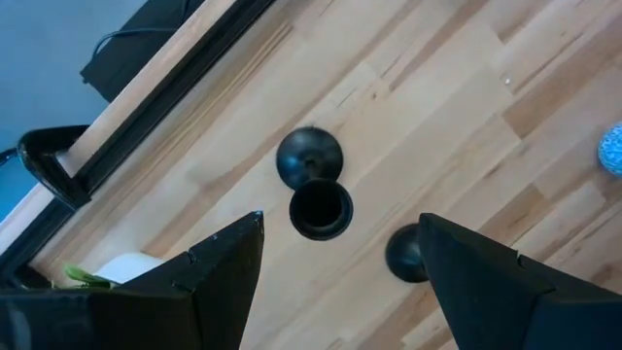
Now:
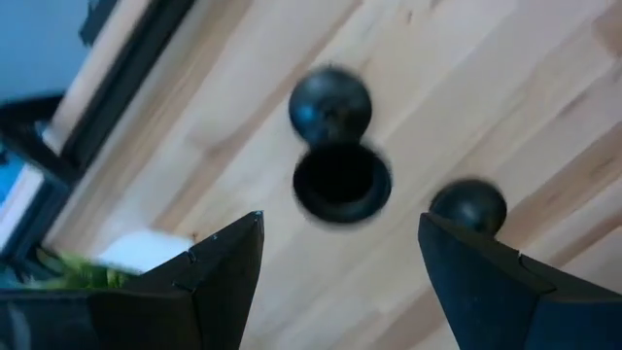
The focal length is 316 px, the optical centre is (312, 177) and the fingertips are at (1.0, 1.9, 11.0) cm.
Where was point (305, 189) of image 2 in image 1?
[296, 212]
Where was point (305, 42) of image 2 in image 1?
[293, 107]
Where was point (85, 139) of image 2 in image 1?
[98, 167]
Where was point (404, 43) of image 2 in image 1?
[369, 115]
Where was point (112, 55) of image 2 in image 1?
[137, 100]
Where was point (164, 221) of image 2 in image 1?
[155, 245]
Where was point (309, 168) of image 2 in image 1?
[299, 199]
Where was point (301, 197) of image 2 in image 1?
[293, 218]
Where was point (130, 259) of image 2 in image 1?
[121, 277]
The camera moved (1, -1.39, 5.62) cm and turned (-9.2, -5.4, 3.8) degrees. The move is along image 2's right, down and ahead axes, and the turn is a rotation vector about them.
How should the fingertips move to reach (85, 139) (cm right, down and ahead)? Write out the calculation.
Match in image 1: (98, 167)
Lens distortion: small
Corrected for the turn = (98, 167) rotated by (9.2, 5.4, -3.8) degrees = (135, 130)
Disparity in x = 135 - 85 = 50 px
Pixels from centre = 135 - 312 = -177 px
Depth = (focal length * move right - pixels from centre * move ahead) / disparity = (316 * 1 - (-177) * 5.62) / 50 = (316 - (-994.74)) / 50 = 1310.74 / 50 = 26.2 cm
Right of the camera ~ -19.2 cm
Down from the camera ~ -3.2 cm
From the fingertips = (right, down, depth) - fingertips = (-19.2, -3.2, 26.2) - (1.0, 1.9, 11.0) = (-20.2, -5.1, 15.2) cm
If I closed now, would that point be between the fingertips? no
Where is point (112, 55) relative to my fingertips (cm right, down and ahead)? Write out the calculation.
Match in image 1: (137, 100)
Lens distortion: small
Corrected for the turn = (137, 100) rotated by (9.2, 5.4, -3.8) degrees = (160, 60)
Disparity in x = 160 - 112 = 48 px
Pixels from centre = 160 - 312 = -152 px
Depth = (focal length * move right - pixels from centre * move ahead) / disparity = (316 * 1 - (-152) * 5.62) / 48 = (316 - (-854.24)) / 48 = 1170.24 / 48 = 24.4 cm
Right of the camera ~ -15.7 cm
Down from the camera ~ -9.6 cm
From the fingertips = (right, down, depth) - fingertips = (-15.7, -9.6, 24.4) - (1.0, 1.9, 11.0) = (-16.7, -11.5, 13.4) cm
If I closed now, would that point be between the fingertips? no
